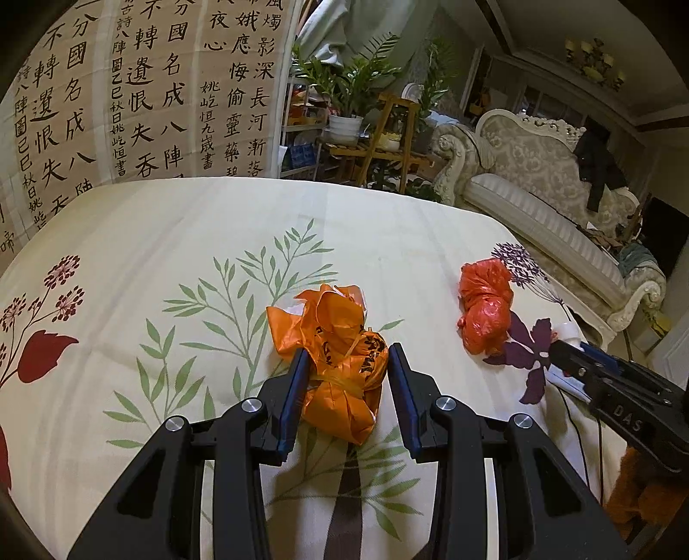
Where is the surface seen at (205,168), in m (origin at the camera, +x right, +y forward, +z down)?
(-0.472, 0.716, -0.402)

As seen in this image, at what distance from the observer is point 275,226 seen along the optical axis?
10.07 inches

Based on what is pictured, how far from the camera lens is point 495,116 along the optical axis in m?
1.57

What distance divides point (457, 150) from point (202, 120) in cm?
134.5

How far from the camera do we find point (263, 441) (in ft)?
0.21

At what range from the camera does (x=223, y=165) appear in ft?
2.51

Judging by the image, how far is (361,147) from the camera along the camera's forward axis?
1064 millimetres

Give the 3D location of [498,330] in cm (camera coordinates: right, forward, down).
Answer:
(11.3, 17.4, 3.1)

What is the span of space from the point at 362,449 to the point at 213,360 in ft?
0.33

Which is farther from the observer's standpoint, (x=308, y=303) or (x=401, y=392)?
(x=308, y=303)

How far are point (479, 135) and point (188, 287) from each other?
2360mm

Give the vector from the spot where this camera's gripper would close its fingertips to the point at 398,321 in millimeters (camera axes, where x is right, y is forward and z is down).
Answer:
(38, 64, -11)

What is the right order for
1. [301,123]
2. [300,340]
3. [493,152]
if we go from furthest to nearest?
[493,152]
[301,123]
[300,340]

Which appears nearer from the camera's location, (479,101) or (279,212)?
(279,212)

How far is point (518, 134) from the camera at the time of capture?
1.48 metres

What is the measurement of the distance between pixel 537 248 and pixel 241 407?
65.53 inches

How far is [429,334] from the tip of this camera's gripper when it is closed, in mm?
86

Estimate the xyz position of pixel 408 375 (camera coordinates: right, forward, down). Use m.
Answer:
(0.023, 0.093, 0.032)

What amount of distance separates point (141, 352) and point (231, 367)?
66mm

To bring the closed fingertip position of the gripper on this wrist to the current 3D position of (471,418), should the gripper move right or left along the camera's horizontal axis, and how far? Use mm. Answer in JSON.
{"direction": "right", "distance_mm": 38}

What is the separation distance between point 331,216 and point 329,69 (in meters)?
1.10

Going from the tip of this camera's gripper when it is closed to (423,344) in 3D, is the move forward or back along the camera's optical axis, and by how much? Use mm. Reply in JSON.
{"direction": "forward", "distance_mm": 52}

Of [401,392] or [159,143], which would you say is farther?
[159,143]

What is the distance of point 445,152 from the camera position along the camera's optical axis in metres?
1.38

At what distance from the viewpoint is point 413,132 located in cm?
108.0

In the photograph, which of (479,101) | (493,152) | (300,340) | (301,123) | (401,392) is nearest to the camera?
(401,392)

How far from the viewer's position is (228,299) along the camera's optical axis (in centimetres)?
17.8
